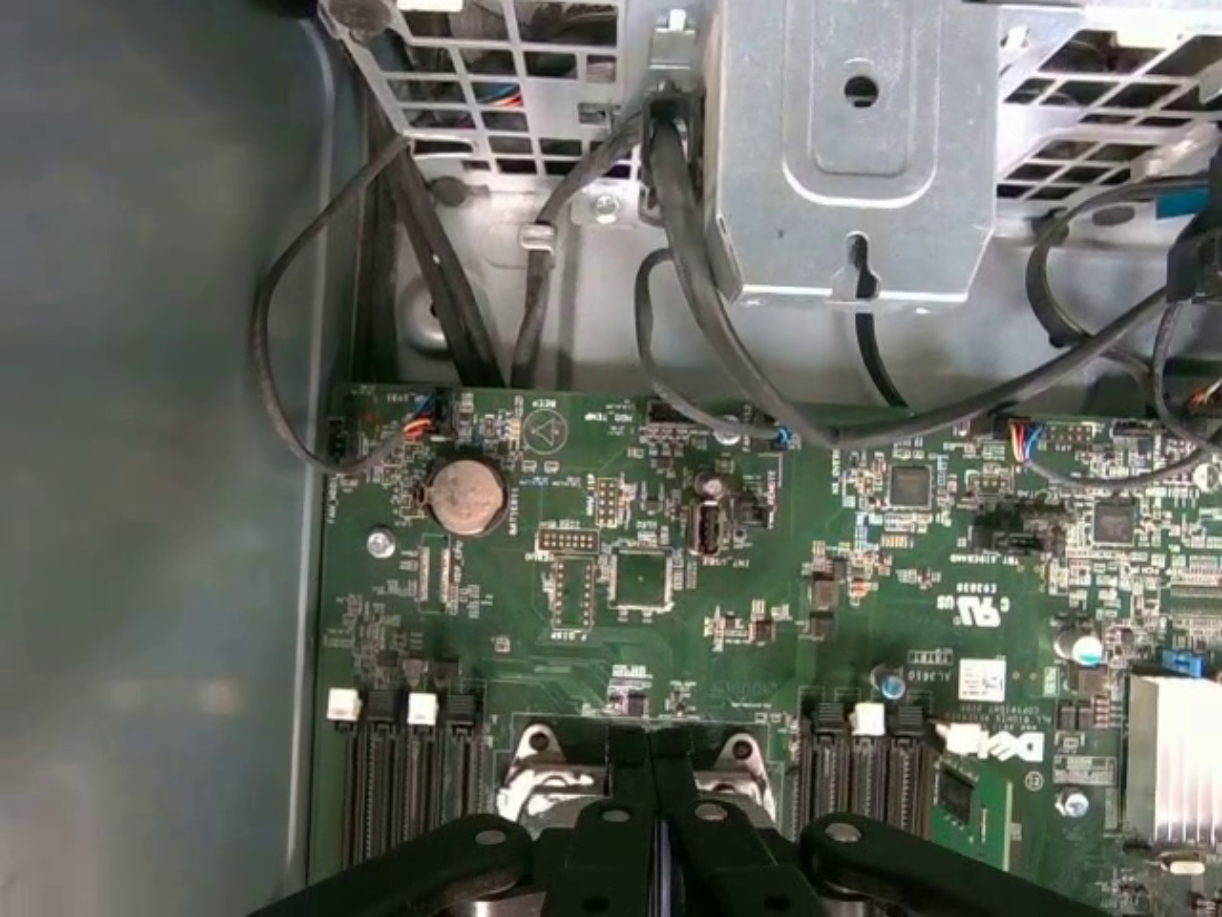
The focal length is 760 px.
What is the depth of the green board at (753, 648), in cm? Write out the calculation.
Actual span ≈ 22.8 cm
Endpoints: (320, 630), (1138, 665)
Span in the image = √((1138 - 320)² + (665 - 630)²) = 819 px
Distance = focal length × actual span / span in the image = 760 × 22.8 / 819 = 21.2 cm
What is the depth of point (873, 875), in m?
0.10
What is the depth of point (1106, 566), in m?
0.21
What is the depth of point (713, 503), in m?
0.20
